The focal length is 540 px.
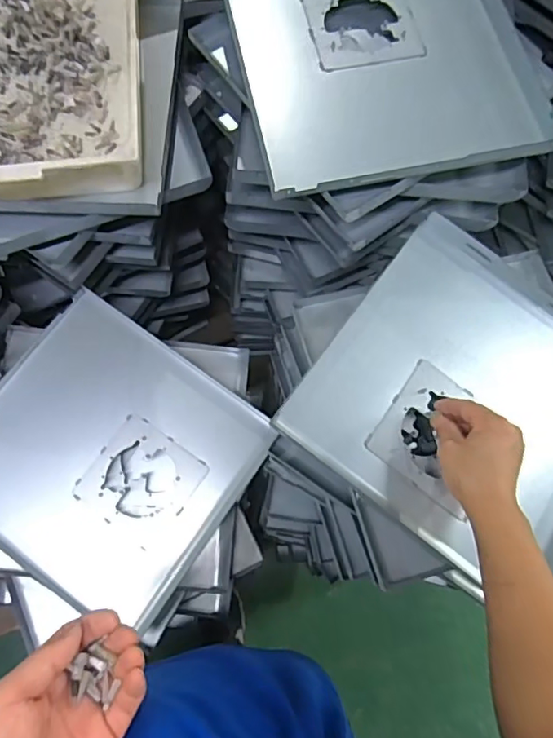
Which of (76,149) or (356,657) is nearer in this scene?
(76,149)

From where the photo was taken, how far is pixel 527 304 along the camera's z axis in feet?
2.248

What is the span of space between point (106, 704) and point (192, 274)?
2.415 feet

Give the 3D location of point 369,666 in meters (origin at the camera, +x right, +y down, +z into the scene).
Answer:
(0.203, 0.659, 1.243)

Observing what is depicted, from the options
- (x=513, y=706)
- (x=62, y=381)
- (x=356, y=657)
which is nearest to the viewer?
(x=513, y=706)

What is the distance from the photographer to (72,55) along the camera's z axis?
66.9 centimetres

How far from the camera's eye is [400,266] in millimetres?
635

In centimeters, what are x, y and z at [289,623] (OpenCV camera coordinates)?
(2.7, 57.8, 126.1)

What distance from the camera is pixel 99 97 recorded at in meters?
0.665

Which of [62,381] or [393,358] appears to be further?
[62,381]

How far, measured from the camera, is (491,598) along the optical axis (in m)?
0.468

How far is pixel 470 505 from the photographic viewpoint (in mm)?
517

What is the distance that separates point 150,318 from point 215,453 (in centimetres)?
41.6

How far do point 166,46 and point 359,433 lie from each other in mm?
539

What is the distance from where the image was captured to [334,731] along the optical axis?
484 mm

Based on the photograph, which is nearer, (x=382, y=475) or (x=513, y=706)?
(x=513, y=706)

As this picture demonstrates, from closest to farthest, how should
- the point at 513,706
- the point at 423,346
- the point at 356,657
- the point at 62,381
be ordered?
1. the point at 513,706
2. the point at 423,346
3. the point at 62,381
4. the point at 356,657

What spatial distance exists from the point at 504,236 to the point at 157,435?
0.925 meters

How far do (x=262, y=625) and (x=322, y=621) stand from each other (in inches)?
5.42

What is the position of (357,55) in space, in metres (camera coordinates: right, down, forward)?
(0.099, -0.384, 0.661)

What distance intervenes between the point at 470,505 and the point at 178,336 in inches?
34.98

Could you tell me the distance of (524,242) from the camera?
3.970ft

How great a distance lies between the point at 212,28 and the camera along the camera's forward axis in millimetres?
662
